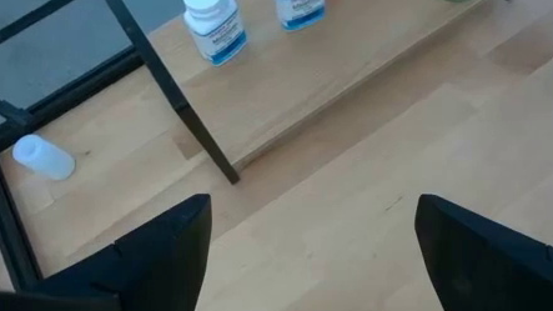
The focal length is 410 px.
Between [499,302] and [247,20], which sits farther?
[247,20]

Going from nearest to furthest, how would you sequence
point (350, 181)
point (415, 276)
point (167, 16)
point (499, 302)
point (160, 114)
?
point (499, 302) → point (415, 276) → point (350, 181) → point (160, 114) → point (167, 16)

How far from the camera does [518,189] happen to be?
405 millimetres

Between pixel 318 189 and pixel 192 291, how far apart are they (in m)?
0.342

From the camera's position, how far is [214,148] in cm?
34.5

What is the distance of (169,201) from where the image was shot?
1.451ft

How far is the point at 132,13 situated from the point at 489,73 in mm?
1543

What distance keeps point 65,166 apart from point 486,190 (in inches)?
17.87

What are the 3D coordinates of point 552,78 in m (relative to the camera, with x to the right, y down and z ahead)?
(0.305, -0.086, 0.443)

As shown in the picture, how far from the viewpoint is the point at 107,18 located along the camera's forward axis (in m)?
1.660

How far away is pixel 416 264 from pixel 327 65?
0.717ft

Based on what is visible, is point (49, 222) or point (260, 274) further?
point (49, 222)

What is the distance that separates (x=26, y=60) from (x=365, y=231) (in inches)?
67.95

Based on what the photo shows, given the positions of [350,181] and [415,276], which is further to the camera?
[350,181]

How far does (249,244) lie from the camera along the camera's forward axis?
0.417 m

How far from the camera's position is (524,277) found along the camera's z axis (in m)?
0.066

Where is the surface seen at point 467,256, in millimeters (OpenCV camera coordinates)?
(39, 20, 82)

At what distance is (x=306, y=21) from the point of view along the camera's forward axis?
443 millimetres

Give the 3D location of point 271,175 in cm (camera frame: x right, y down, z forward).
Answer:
(-0.6, 2.2, 43.9)

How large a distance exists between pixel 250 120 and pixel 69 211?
0.232m

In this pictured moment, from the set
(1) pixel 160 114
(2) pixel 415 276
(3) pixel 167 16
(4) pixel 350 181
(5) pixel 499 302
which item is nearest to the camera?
(5) pixel 499 302

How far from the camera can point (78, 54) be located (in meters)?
1.615

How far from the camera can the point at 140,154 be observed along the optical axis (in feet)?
1.530
